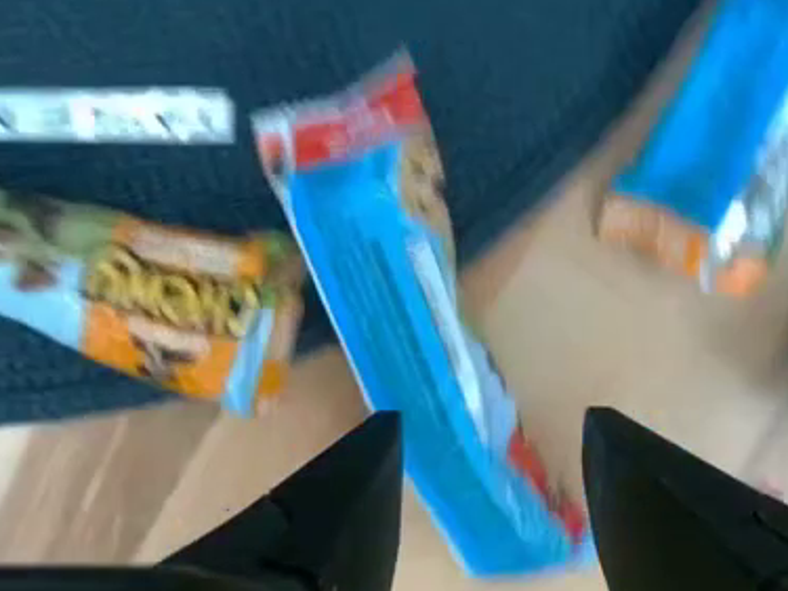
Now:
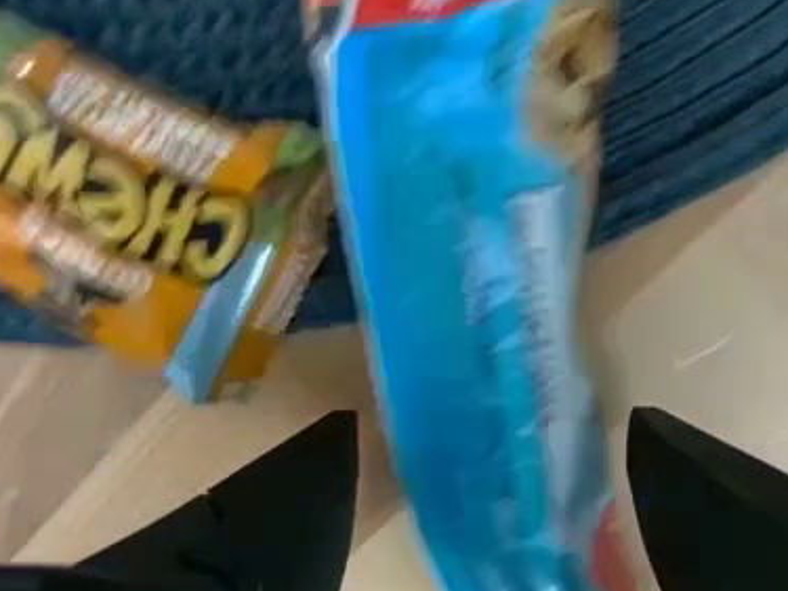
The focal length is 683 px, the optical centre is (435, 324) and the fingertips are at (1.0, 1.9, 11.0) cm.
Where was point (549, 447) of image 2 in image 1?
[461, 386]
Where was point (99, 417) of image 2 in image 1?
[172, 450]
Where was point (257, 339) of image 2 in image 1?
[274, 368]
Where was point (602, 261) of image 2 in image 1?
[471, 274]
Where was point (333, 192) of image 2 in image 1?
[306, 267]
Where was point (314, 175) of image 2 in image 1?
[291, 260]
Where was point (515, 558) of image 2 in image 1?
[463, 461]
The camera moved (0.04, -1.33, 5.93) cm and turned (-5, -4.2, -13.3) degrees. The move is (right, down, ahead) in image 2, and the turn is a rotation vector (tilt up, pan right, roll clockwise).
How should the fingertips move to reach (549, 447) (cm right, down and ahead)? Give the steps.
Same point in image 1: (461, 386)
Lens distortion: small
Corrected for the turn = (461, 386) rotated by (5, 4.2, 13.3) degrees = (503, 337)
Disparity in y = 337 - 447 = -110 px
Pixels from centre = 337 - 324 = 13 px
Depth = (focal length × move down - pixels from centre × move ahead) / disparity = (683 × (-1.33) - 13 × 5.93) / (-110) = (-908.39 - 77.09) / (-110) = -985.48 / (-110) = 9.0 cm
Right of the camera = (x - centre x) × depth / focal length = (549 - 435) × 9.0 / 683 = 1.5 cm
Down from the camera = (y - centre y) × depth / focal length = (447 - 324) × 9.0 / 683 = 1.6 cm
From the fingertips = (right, down, depth) - fingertips = (1.5, 1.6, 9.0) - (1.0, 1.9, 11.0) = (0.5, -0.3, -2.0) cm
Between the fingers? yes
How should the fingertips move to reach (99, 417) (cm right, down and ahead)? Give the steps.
Same point in image 1: (172, 450)
Lens distortion: small
Corrected for the turn = (172, 450) rotated by (5, 4.2, 13.3) degrees = (215, 332)
Disparity in x = 215 - 99 = 116 px
Pixels from centre = 215 - 435 = -220 px
Depth = (focal length × move right - pixels from centre × move ahead) / disparity = (683 × 0.04 - (-220) × 5.93) / 116 = (27.32 - (-1304.6)) / 116 = 1331.92 / 116 = 11.5 cm
Right of the camera = (x - centre x) × depth / focal length = (99 - 435) × 11.5 / 683 = -5.7 cm
Down from the camera = (y - centre y) × depth / focal length = (417 - 324) × 11.5 / 683 = 1.6 cm
From the fingertips = (right, down, depth) - fingertips = (-5.7, 1.6, 11.5) - (1.0, 1.9, 11.0) = (-6.7, -0.3, 0.5) cm
Between the fingers? no
